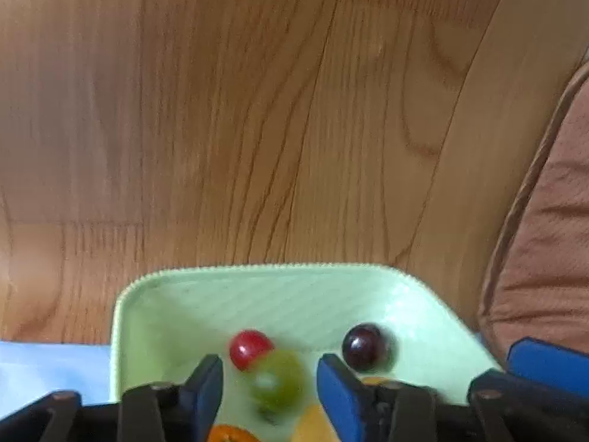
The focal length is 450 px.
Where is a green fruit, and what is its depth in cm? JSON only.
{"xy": [278, 381], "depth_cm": 21.2}
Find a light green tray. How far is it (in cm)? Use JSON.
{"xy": [206, 296], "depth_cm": 23.4}
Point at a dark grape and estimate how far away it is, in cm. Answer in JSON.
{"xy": [362, 345], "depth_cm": 24.6}
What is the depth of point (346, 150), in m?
0.25
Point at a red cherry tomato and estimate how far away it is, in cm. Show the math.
Location: (249, 347)
Edge pixels: (230, 360), (264, 334)
Size in pixels = sqrt((264 - 230)**2 + (360 - 334)**2) = 43 px
Actual size ~ 2.3 cm
Depth = focal length * actual size / size in pixels = 450 * 2.3 / 43 = 24.1 cm
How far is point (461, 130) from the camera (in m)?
0.25
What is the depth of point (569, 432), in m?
0.07
